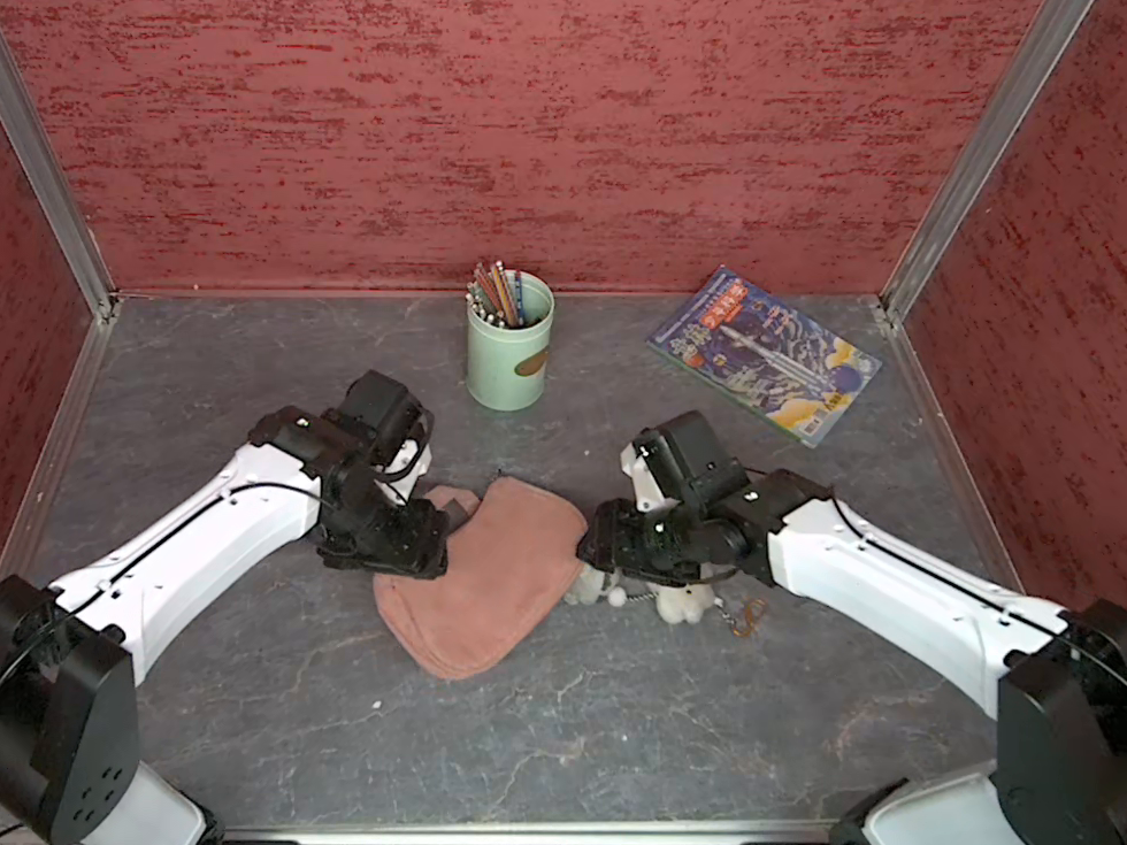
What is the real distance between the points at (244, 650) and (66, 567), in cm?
24.5
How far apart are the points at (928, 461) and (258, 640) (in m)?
0.849
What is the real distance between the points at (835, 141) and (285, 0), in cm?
69.8
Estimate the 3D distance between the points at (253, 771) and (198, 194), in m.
0.721
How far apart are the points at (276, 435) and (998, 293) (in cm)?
93.5
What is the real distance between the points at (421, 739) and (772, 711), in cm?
36.4
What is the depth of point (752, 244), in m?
1.204
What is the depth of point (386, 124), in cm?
104.6
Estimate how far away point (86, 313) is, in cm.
125.2
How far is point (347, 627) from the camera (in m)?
0.918
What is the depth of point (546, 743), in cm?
83.9
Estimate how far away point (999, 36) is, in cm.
96.1
